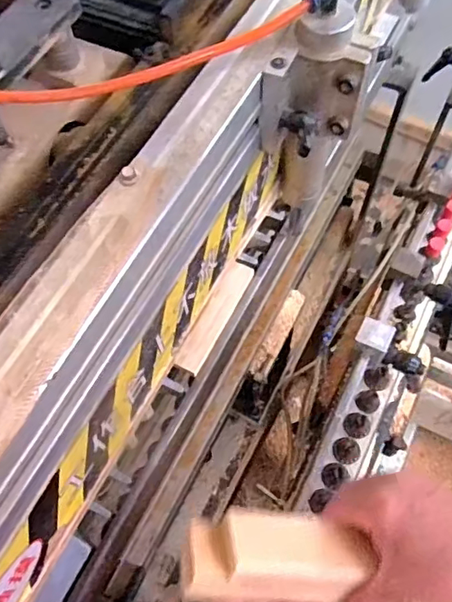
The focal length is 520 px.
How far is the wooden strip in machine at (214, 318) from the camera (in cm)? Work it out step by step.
Edges: (243, 264), (183, 369)
True size ≈ 12.1 cm
Size in pixels = √((243 − 183)² + (369 − 264)²) = 121 px
Depth = focal length × true size / size in pixels = 520 × 12.1 / 121 = 52.0 cm
